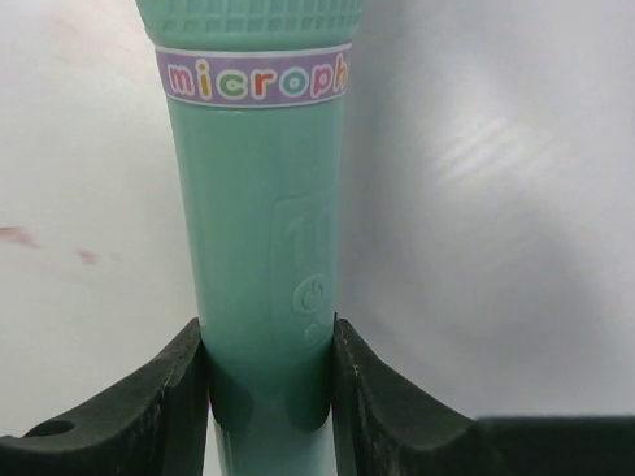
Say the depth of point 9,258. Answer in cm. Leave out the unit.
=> 18.4
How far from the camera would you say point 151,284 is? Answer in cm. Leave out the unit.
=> 17.9
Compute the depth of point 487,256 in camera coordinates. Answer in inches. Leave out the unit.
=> 6.3
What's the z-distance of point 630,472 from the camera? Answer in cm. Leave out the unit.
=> 3.2
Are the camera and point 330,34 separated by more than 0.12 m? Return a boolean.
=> False
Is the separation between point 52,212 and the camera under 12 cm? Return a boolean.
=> False
